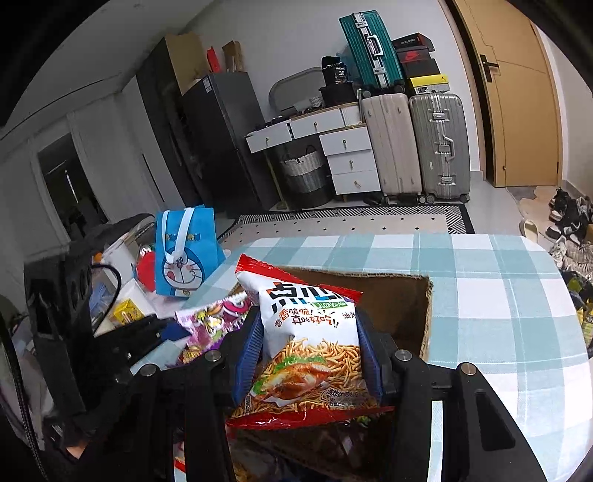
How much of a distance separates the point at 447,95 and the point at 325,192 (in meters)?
1.385

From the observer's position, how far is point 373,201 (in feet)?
5.965

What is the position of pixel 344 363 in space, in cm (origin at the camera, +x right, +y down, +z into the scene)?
(1.4, 4.2, 8.2)

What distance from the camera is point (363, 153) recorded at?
1602mm

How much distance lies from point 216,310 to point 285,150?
2371 millimetres

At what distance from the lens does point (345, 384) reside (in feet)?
0.265

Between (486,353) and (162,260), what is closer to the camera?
(486,353)

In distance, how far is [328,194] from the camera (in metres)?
2.082

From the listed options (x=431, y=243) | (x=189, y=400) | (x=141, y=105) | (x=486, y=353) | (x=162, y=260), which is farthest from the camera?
(x=141, y=105)

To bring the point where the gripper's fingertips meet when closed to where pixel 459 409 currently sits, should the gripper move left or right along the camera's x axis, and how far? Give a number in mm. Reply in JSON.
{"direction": "right", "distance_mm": 47}

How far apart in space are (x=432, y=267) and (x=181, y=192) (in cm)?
324.9

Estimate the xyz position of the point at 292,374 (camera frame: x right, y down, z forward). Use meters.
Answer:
(-0.006, 0.045, 0.078)

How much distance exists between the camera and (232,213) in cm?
256.2

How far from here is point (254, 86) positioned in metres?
1.946

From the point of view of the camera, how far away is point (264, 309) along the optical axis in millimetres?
97

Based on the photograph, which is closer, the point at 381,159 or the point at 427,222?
the point at 427,222

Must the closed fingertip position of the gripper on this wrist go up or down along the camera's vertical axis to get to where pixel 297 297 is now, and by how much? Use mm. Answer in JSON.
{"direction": "up", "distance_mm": 19}

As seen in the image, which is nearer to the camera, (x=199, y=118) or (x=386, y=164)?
(x=386, y=164)

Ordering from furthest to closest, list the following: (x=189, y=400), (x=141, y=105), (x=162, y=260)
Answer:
(x=141, y=105)
(x=162, y=260)
(x=189, y=400)

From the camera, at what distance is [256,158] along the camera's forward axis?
212.8 cm

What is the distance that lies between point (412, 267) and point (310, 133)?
1645 millimetres

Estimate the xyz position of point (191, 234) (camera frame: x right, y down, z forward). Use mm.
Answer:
(-331, -63, 584)

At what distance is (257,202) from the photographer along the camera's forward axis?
2.271 meters

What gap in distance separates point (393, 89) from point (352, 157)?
652 mm

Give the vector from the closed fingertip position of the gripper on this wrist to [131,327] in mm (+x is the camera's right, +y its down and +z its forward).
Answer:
(-168, 30, 31)

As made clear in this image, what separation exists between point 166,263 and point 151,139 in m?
2.948

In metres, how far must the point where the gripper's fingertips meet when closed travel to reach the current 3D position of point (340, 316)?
0.041
